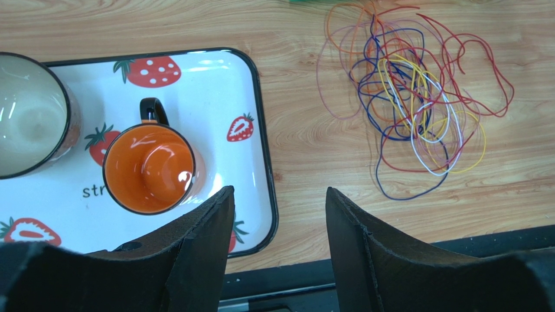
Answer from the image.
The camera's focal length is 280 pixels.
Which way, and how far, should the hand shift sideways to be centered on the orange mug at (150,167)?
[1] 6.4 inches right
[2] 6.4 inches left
[2] 6.4 inches left
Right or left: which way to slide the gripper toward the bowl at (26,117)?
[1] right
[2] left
[2] left
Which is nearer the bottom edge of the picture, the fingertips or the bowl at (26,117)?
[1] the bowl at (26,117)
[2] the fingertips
[2] the fingertips
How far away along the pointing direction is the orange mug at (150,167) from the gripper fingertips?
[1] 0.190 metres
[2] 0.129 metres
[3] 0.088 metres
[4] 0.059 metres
[2] 0.129 metres
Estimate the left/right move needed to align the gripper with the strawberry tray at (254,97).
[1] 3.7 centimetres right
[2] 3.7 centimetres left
[2] 3.7 centimetres left
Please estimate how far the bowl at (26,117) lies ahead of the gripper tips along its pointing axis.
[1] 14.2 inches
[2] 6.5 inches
[2] 6.5 inches
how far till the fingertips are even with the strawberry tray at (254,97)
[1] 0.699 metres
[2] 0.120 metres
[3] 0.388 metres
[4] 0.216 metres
[4] 0.216 metres
